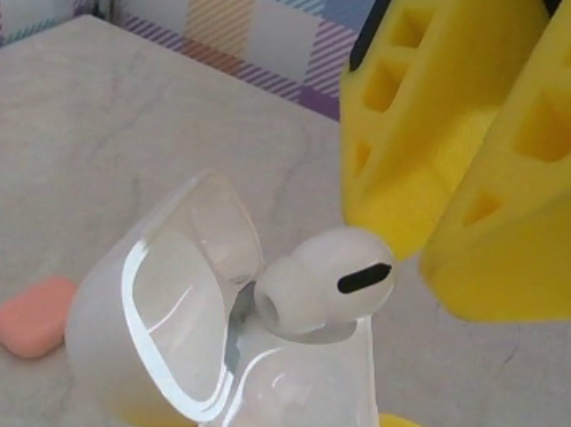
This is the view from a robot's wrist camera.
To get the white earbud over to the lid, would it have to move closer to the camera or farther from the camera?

closer

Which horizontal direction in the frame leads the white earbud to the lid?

left

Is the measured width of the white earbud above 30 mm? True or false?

false

